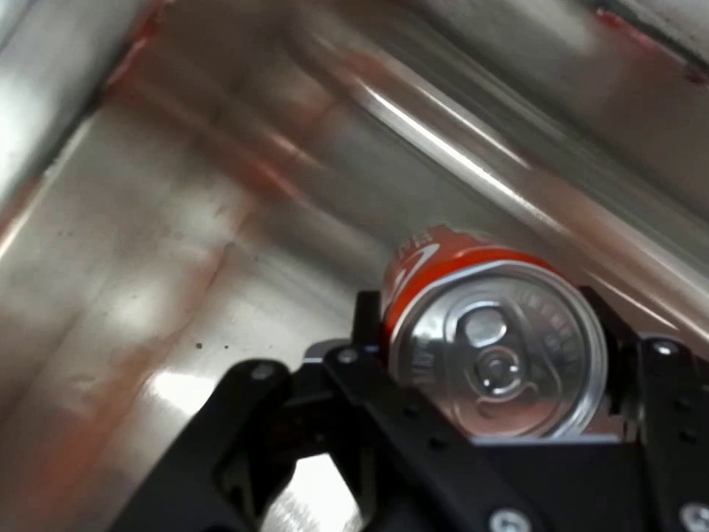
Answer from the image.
The point at (443, 344) lies at roughly 146 mm from the camera.
Relative to the point at (442, 495), the point at (464, 413) is further back by 70 mm.
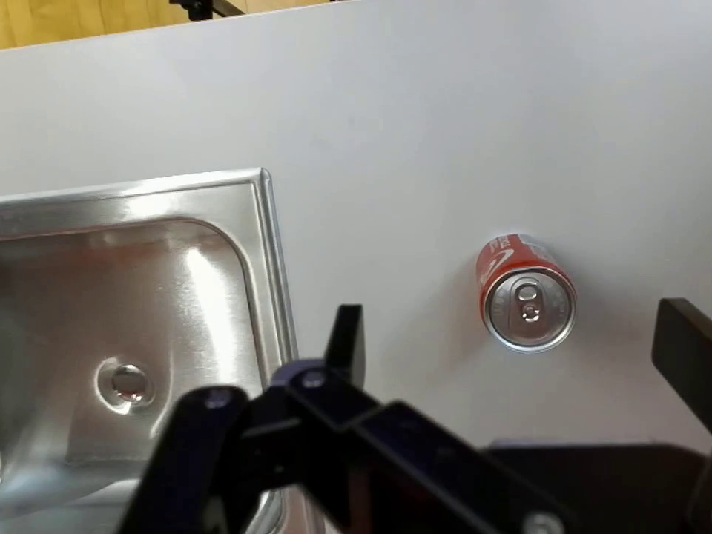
The point at (568, 224) lies at roughly 396 mm from the camera.
Relative to the point at (188, 506), the point at (180, 211) is further back by 358 mm.
